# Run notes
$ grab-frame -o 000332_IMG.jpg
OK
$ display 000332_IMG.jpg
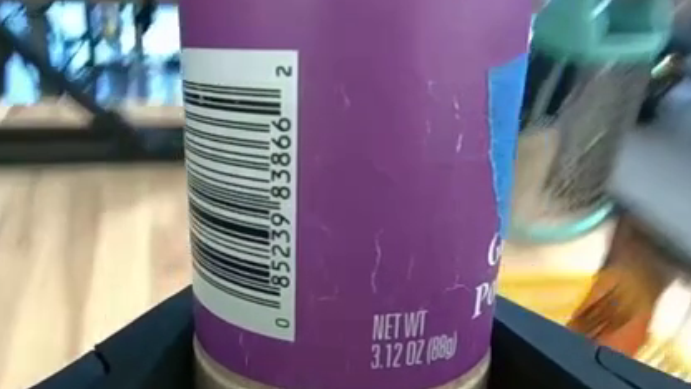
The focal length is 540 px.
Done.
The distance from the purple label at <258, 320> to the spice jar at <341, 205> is 19 mm.
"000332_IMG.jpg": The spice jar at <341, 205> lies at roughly 62 mm from the camera.
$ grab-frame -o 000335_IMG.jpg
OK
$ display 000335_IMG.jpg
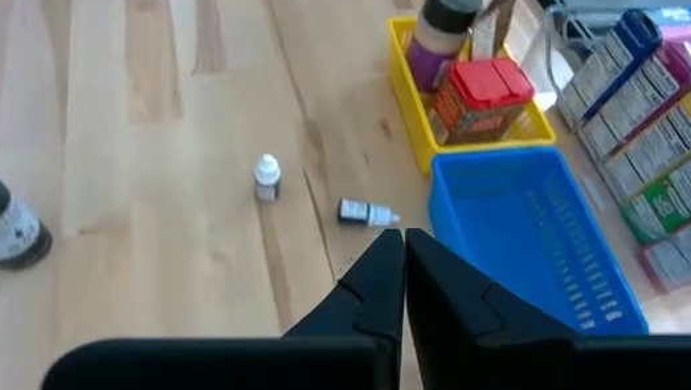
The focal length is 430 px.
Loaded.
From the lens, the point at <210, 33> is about 421 mm away.
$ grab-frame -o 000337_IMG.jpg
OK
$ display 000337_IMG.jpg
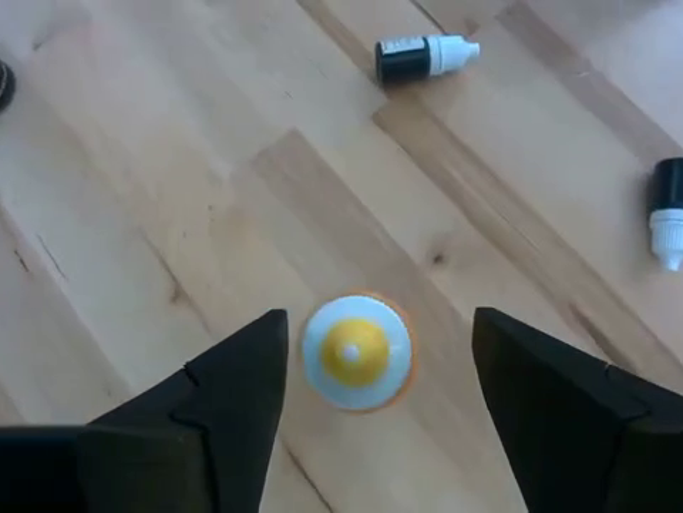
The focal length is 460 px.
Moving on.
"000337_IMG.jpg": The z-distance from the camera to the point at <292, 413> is 199 mm.
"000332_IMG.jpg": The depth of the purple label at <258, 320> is 67 mm.
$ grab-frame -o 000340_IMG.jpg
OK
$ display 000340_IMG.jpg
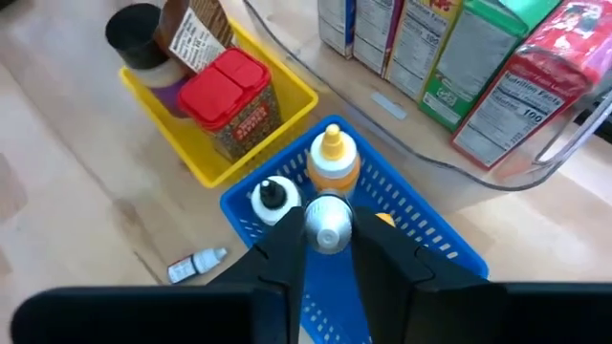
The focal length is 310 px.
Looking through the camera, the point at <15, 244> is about 285 mm away.
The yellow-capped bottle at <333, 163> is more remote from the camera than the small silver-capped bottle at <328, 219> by 88 mm.
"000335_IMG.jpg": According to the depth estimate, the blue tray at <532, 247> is 350 mm from the camera.
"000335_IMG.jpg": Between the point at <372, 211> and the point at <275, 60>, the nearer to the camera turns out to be the point at <372, 211>.
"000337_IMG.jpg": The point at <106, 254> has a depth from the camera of 217 mm.
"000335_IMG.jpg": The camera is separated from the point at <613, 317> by 291 mm.
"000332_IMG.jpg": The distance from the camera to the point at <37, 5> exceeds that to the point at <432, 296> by 1253 mm.
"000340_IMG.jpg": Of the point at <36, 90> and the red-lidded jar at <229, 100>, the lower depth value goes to the red-lidded jar at <229, 100>.
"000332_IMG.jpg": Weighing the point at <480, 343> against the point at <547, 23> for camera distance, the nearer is the point at <480, 343>.
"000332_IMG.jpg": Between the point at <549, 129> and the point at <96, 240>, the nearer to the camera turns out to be the point at <96, 240>.
